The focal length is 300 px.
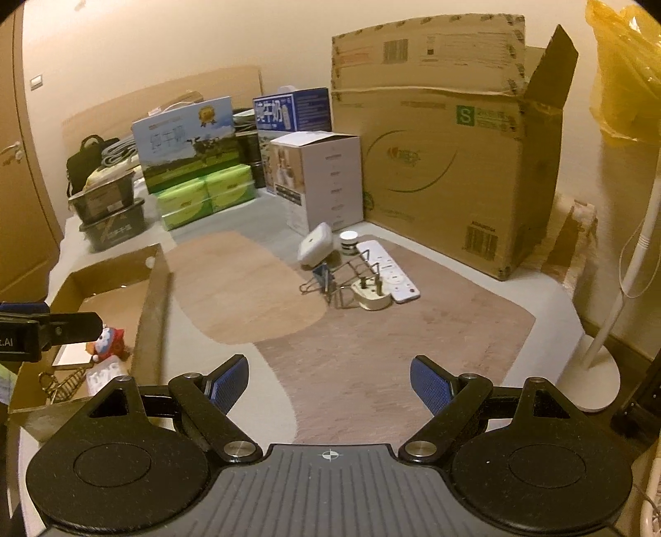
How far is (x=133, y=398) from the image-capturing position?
69mm

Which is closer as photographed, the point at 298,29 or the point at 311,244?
the point at 311,244

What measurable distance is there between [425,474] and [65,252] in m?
1.11

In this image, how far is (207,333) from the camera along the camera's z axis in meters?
0.39

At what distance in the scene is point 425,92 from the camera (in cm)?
37.8

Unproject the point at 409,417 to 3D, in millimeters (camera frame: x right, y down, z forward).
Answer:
(77, 128, 272)

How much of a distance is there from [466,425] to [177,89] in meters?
2.03

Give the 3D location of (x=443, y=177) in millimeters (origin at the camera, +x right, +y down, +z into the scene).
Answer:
(175, -165, 431)

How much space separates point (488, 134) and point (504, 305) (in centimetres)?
23.7

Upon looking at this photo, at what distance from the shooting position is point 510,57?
0.840 feet

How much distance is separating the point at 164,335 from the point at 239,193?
49.5 cm

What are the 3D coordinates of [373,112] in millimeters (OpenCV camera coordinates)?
(78, -305, 481)

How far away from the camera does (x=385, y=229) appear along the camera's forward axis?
594 mm

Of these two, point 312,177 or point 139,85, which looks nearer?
point 312,177

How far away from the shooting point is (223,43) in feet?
4.76

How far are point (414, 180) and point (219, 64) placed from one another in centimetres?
182.5

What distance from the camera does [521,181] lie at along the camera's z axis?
34.2cm

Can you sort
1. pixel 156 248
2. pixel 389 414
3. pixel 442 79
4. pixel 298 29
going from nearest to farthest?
pixel 389 414 → pixel 442 79 → pixel 156 248 → pixel 298 29

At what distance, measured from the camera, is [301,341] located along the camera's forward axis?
14.60 inches

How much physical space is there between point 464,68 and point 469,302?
1.081 feet

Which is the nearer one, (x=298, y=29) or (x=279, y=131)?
(x=279, y=131)

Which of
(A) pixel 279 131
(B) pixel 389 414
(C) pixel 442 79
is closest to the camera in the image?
(B) pixel 389 414

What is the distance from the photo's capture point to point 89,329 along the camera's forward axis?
0.15 meters
